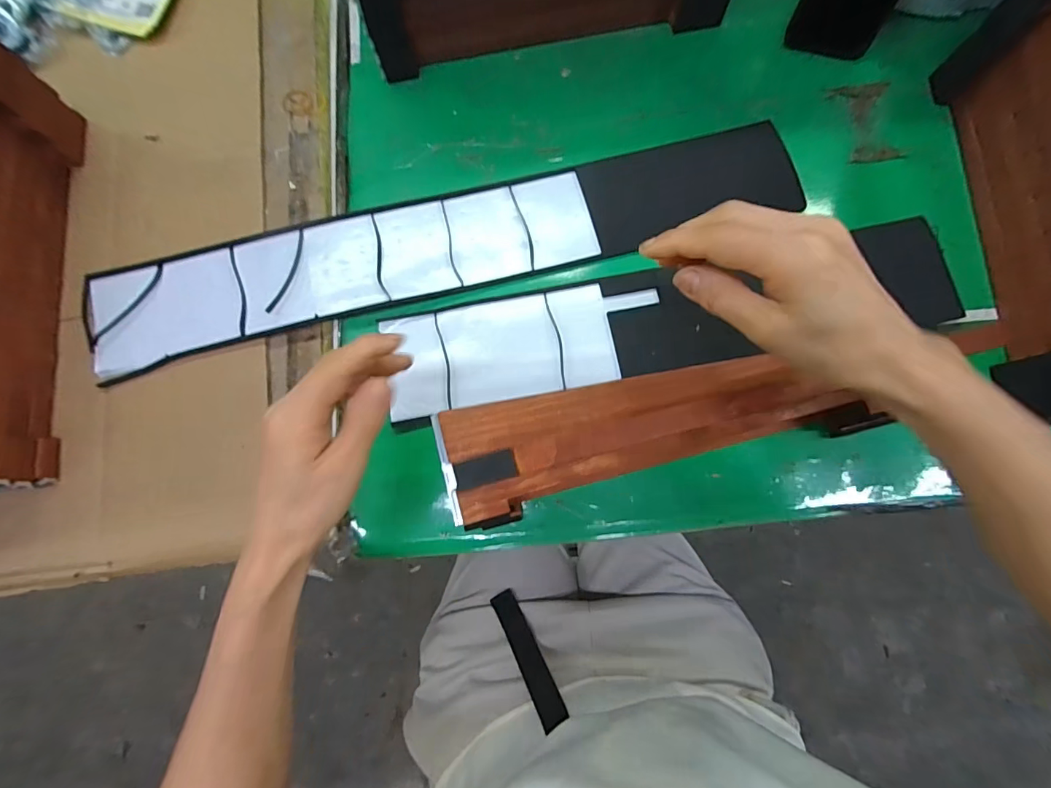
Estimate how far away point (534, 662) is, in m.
0.409
